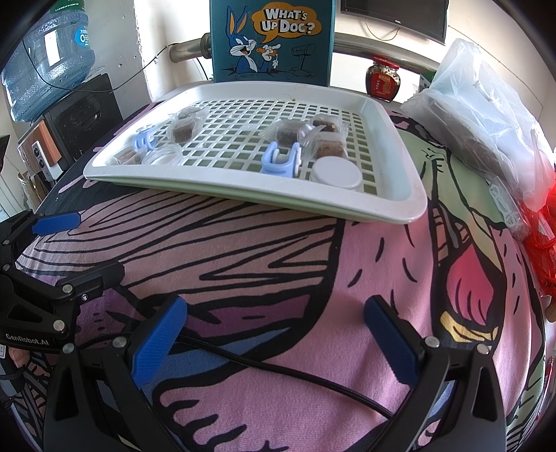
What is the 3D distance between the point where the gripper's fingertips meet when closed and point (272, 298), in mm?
14

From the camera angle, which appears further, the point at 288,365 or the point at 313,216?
the point at 313,216

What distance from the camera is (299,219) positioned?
149 millimetres

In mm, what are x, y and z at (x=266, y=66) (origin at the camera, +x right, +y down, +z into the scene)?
(-19, -350, 344)

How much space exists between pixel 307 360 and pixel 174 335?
67mm

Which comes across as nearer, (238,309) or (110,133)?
(238,309)

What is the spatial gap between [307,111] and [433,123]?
0.216 meters

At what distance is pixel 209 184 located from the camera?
0.118 meters

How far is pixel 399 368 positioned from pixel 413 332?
0.052 ft

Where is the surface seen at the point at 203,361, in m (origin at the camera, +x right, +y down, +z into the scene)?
(-0.038, 0.066, 0.093)

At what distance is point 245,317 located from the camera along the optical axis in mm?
109

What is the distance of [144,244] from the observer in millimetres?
136

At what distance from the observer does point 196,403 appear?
78 millimetres

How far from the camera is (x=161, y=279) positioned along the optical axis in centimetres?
12.1

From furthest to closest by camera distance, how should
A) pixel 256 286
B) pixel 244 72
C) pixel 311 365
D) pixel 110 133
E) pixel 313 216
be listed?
pixel 244 72 > pixel 110 133 > pixel 313 216 > pixel 256 286 > pixel 311 365

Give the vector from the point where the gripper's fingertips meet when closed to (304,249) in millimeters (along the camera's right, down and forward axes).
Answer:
(17, -27, 5)

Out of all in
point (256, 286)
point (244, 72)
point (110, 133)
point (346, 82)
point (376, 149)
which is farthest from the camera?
point (346, 82)

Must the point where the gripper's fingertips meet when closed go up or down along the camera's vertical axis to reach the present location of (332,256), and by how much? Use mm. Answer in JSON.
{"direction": "up", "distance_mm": 23}

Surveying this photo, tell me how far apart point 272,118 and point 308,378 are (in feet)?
0.837

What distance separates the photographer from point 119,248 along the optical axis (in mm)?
134

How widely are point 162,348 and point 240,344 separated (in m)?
0.041

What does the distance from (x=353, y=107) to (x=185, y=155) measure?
0.781 feet

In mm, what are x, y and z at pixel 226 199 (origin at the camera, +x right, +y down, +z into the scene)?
(-38, -27, 162)

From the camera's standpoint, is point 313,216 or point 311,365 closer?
point 311,365

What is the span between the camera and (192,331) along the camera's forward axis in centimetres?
10.3

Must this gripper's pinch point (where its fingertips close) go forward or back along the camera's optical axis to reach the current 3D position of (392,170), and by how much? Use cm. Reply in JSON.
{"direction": "forward", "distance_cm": 2.2}

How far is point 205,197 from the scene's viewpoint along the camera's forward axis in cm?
16.4
